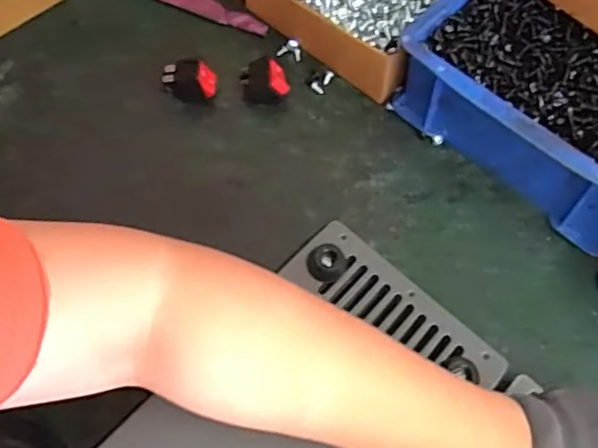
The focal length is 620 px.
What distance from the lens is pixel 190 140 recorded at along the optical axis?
481mm

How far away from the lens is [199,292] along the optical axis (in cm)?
29.8

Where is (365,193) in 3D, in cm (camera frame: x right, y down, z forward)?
(5.1, -2.3, 45.9)

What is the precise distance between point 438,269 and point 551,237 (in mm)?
88

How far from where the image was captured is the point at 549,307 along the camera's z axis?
0.417m

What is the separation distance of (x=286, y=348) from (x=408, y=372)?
0.210 ft

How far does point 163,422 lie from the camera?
378 millimetres

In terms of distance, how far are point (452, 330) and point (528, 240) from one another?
0.315 feet

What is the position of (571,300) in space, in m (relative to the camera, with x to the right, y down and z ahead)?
(0.188, 0.052, 0.419)

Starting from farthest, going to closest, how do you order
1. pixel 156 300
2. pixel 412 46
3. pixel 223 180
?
pixel 223 180 > pixel 412 46 > pixel 156 300

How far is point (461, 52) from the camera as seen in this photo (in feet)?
1.406

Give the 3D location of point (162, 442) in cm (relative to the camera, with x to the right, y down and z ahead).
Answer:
(-7.6, 12.3, 37.3)

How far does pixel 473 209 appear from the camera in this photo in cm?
45.2

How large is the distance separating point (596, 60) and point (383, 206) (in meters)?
0.190

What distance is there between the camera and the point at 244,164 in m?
0.470

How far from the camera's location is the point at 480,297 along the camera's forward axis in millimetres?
423

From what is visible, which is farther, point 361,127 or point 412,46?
point 361,127

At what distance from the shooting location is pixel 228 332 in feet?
0.962

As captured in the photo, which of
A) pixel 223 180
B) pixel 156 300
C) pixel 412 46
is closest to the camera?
pixel 156 300

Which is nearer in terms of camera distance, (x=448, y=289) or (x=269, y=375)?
(x=269, y=375)

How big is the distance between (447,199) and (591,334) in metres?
0.133

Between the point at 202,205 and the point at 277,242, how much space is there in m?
0.063
